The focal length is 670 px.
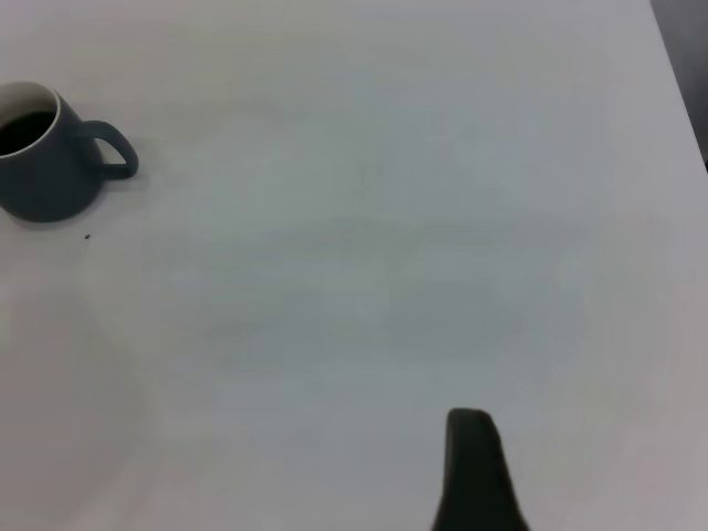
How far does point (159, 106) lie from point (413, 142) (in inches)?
9.24

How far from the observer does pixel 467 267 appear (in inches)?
21.20

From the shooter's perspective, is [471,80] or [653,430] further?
[471,80]

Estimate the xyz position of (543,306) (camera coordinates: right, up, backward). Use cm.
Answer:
(15.1, -2.8, -52.1)

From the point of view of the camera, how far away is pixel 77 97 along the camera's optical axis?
62.8 centimetres

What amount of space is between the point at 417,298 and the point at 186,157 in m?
0.24

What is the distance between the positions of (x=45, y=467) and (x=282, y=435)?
0.16 metres

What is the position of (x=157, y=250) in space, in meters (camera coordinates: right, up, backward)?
(-0.155, 0.017, -0.549)

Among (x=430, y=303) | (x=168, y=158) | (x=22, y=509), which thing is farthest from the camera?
(x=168, y=158)

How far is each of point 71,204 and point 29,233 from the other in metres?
0.04

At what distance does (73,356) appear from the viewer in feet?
1.66

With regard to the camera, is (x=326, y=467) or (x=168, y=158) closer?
(x=326, y=467)

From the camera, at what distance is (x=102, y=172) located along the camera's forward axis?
571mm

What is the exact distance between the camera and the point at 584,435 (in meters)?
0.47

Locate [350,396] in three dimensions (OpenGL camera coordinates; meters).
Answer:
(0.002, -0.091, -0.488)

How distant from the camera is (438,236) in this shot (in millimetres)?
552

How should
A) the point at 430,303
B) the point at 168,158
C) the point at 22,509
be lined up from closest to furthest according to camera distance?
the point at 22,509, the point at 430,303, the point at 168,158

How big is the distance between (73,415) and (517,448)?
31.3cm

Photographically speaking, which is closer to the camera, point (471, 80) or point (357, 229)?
point (357, 229)

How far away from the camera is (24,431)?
478mm

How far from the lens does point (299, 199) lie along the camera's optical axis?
0.57 meters

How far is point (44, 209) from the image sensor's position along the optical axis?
0.55 metres

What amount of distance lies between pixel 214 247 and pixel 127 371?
4.67 inches
